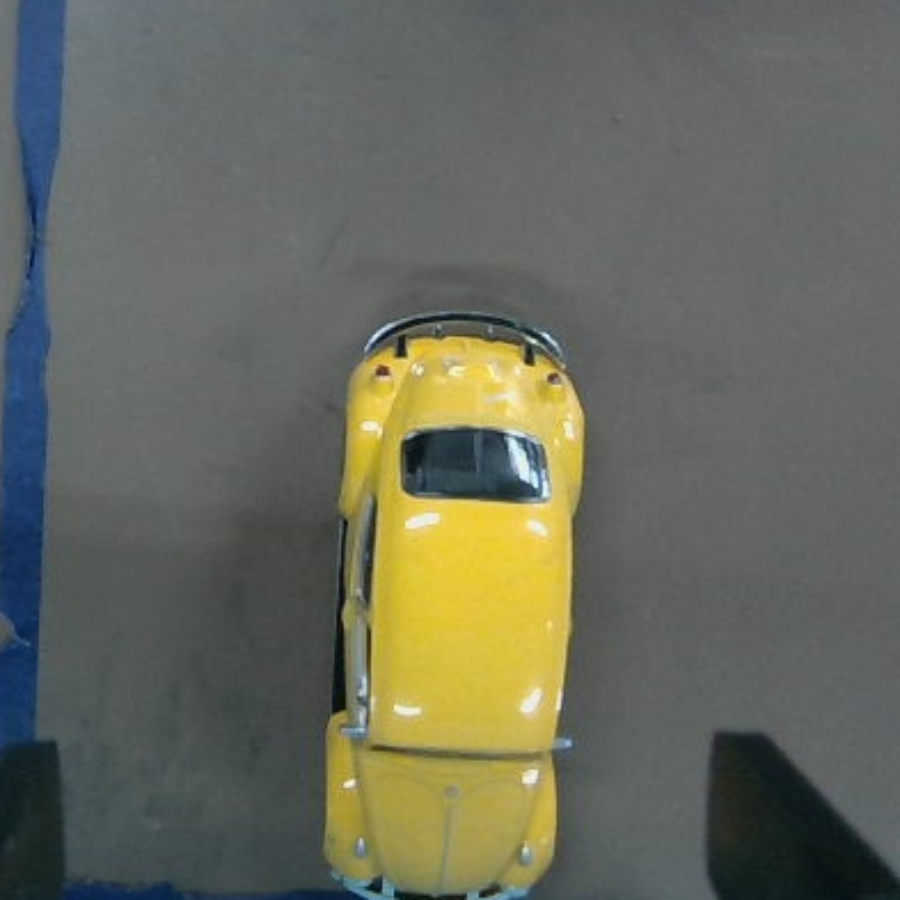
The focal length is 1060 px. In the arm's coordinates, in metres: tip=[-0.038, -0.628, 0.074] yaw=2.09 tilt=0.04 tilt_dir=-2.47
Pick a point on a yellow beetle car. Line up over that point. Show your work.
Yellow beetle car: pixel (466, 420)
Spot straight below the gripper: (368, 694)
Gap right in the image ≈ 0.019 m
Gap up in the image ≈ 0.049 m
Image right, in the arm's axes = (cos(yaw), sin(yaw)) = (cos(2.09), sin(2.09)) = (-0.496, 0.868)
Image up, in the arm's axes = (-sin(yaw), cos(yaw)) = (-0.868, -0.496)
Move = gap right × image right + gap up × image up = 0.019 × (-0.496, 0.868) + 0.049 × (-0.868, -0.496) = (-0.052, -0.008) m
New position = tip + move = (-0.038, -0.628) + (-0.052, -0.008) = (-0.090, -0.636) m
Distance to move = √((-0.052)² + (-0.008)²) = 0.053 m
Lined up before moving (within 0.02 m)? 0.053 ≥ 0.02, so no
